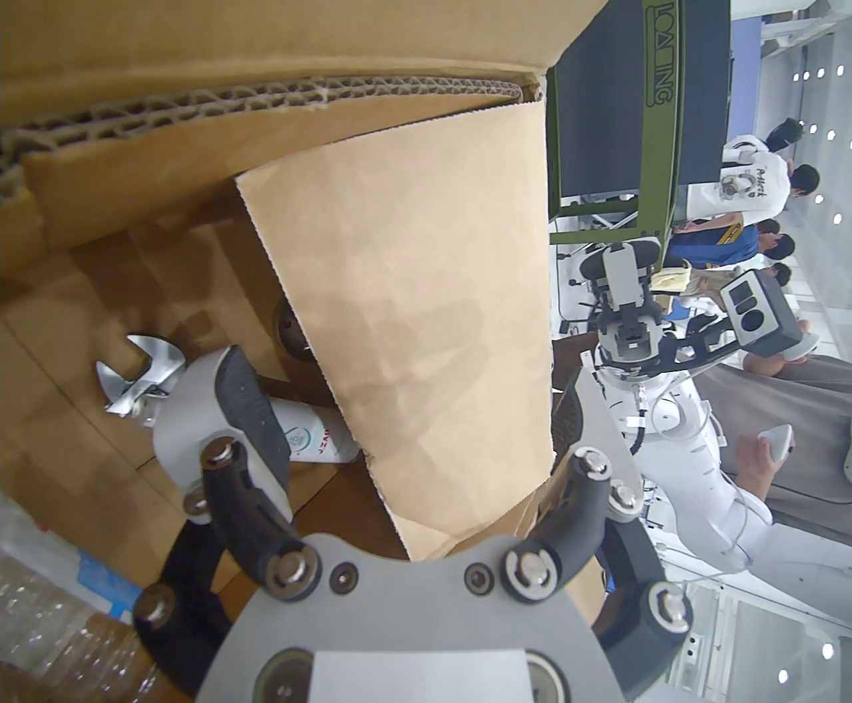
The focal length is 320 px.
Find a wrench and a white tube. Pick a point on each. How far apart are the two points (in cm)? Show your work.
Wrench: at (138, 385), depth ≈ 15.3 cm
White tube: at (311, 444), depth ≈ 21.0 cm
Gap across the image ≈ 8.4 cm
Depth gap = 21.0 - 15.3 = 5.7 cm
Straight-line distance = √(gap across the image² + depth gap²) = √(8.4² + 5.7²) = 10.2 cm
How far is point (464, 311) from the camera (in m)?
0.15
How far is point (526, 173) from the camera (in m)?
0.14
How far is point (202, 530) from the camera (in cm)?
7.6
